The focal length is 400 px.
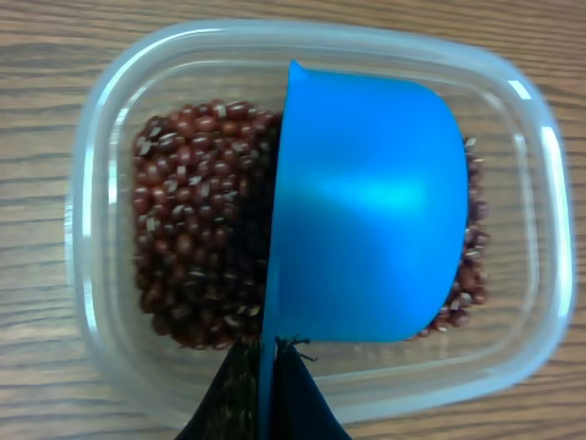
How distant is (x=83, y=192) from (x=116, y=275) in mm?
38

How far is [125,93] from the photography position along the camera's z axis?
168mm

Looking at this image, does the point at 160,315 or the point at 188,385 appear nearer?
the point at 160,315

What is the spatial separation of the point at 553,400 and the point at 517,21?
217 millimetres

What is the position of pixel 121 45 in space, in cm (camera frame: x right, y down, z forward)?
(-7.6, -7.8, 17.1)

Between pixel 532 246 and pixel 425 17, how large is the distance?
140mm

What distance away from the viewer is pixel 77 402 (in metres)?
0.16

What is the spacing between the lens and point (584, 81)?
25.0cm

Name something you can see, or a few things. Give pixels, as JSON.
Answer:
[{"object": "blue scoop", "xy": [366, 220]}]

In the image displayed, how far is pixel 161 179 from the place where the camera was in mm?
133

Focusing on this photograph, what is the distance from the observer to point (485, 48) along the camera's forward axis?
23.1cm

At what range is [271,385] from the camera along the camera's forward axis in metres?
0.08

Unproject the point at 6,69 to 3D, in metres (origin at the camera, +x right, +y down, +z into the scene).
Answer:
(-0.119, -0.063, 0.157)

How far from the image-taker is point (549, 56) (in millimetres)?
243

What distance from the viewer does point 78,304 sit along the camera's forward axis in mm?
159

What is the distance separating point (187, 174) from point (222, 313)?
5.0 cm

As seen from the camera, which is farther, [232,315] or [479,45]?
[479,45]

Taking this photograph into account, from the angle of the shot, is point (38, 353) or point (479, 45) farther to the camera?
point (479, 45)
